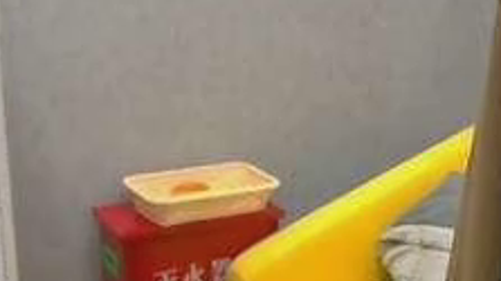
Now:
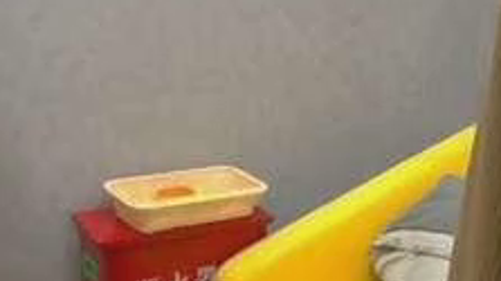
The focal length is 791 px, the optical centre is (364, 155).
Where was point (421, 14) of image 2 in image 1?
[427, 16]
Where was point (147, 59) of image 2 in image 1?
[164, 60]
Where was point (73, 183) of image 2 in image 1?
[93, 178]
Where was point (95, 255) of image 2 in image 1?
[115, 248]
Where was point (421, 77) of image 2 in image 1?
[427, 77]
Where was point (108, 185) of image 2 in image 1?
[128, 181]
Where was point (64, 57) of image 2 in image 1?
[85, 58]
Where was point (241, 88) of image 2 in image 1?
[254, 88]
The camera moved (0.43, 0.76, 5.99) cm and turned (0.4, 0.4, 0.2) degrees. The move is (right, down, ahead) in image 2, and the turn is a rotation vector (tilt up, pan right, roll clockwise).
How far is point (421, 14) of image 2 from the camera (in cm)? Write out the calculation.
In image 1: (427, 16)
Lens distortion: small
Without the rotation = (427, 16) rotated by (-0.4, -0.4, -0.2) degrees = (421, 22)
Shift in y = 22 - 14 = 8 px, too small to triangulate
Depth ~ 174.0 cm
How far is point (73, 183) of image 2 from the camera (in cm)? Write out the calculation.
In image 1: (93, 178)
Lens distortion: small
Without the rotation = (93, 178) rotated by (-0.4, -0.4, -0.2) degrees = (87, 185)
Shift in x = 87 - 73 = 14 px
Pixels from centre = 87 - 364 = -277 px
Depth = (focal length * move right - pixels from centre * move ahead) / shift = (791 * 0.43 - (-277) * 5.99) / 14 = (340.13 - (-1659.23)) / 14 = 1999.36 / 14 = 142.8 cm
